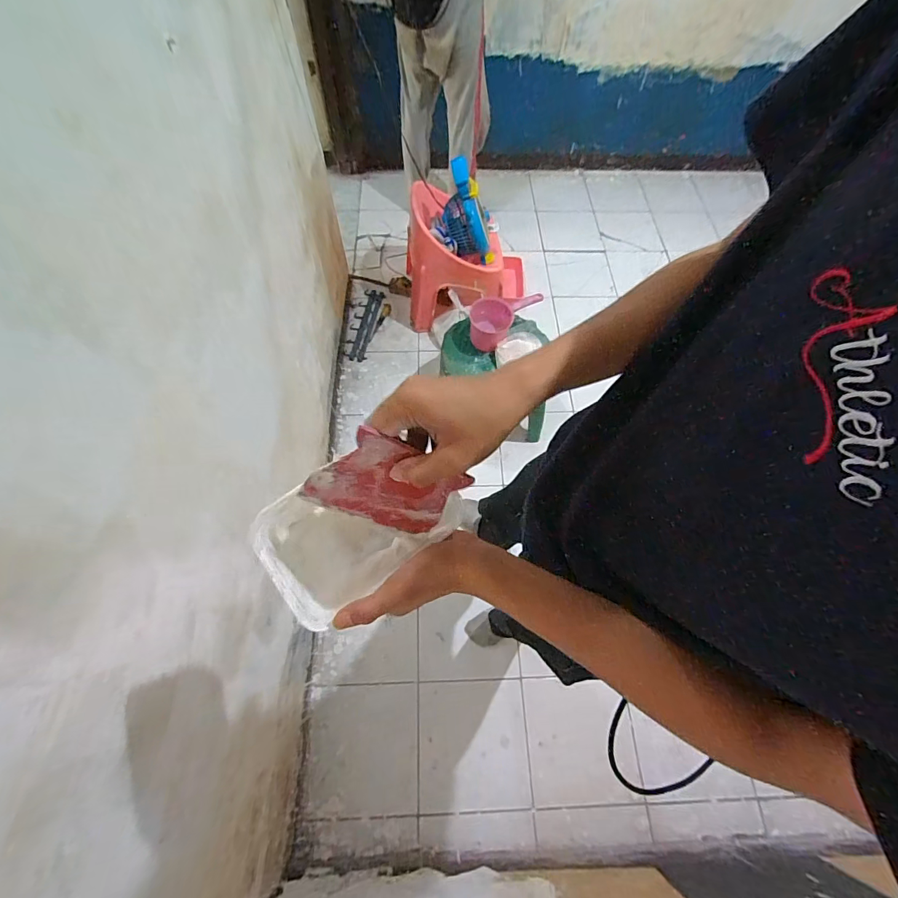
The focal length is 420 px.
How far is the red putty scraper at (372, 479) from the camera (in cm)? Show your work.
Edge pixels: (311, 474), (439, 521)
Real size: about 11.6 cm
Size in pixels = sqrt((439 - 311)^2 + (521 - 474)^2) = 136 px
Distance from the camera = focal length * real size / size in pixels = 420 * 11.6 / 136 = 35.8 cm
